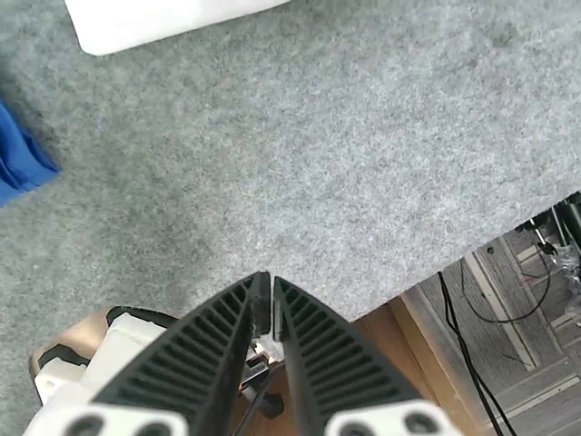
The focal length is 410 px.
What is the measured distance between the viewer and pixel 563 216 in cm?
95.4

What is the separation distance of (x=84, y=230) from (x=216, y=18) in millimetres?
135

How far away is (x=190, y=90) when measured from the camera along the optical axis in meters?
0.210

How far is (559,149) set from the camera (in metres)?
0.234

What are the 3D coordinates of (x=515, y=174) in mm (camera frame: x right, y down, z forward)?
(125, -25, 238)

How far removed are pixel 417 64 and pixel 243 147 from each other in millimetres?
101

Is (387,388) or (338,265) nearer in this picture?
(387,388)

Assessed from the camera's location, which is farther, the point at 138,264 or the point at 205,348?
the point at 138,264

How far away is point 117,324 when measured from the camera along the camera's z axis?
0.801 ft

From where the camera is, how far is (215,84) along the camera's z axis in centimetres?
21.0

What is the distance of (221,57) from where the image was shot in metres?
0.206

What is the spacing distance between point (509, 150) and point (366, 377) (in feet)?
0.631

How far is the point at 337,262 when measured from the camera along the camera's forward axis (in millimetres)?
249

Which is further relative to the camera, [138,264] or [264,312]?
[138,264]

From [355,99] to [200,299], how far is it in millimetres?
148

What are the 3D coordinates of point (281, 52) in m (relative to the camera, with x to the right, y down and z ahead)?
(-0.009, -0.084, 0.207)

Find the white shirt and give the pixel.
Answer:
[155, 18]

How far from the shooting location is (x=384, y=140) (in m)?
0.226
